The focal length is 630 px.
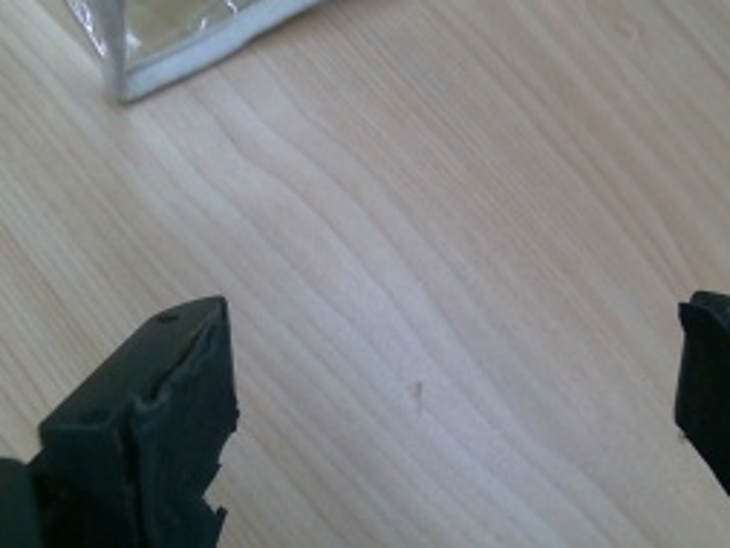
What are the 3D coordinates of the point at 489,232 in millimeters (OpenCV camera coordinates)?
(45, -15, 227)

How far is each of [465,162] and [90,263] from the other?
0.132 metres

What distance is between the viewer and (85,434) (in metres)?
0.063

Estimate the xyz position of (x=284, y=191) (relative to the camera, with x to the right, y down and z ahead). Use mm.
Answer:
(-26, -27, 208)

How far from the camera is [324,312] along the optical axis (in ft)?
0.649

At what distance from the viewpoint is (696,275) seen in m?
0.249

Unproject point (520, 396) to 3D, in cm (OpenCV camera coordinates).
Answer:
(5.2, 4.1, 20.7)

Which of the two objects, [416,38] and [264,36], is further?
[416,38]

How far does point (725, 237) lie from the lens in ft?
0.860

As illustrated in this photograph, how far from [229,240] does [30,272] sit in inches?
2.15

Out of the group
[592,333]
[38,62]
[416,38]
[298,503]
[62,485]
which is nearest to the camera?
[62,485]

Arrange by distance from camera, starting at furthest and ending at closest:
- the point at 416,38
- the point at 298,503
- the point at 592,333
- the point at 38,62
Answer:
the point at 416,38 > the point at 592,333 > the point at 38,62 > the point at 298,503

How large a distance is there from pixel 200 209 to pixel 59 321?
0.169 feet

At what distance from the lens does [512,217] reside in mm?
232

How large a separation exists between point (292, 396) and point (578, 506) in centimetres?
10.0

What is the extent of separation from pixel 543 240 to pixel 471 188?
0.110ft

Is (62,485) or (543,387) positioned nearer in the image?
(62,485)

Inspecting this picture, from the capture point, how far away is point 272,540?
0.171 m

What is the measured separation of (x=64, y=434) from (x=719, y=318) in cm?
8.0

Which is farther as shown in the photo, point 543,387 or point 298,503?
point 543,387

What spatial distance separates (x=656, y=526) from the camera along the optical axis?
8.05 inches

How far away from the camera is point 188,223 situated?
19.6 cm

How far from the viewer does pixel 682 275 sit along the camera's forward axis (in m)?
0.247
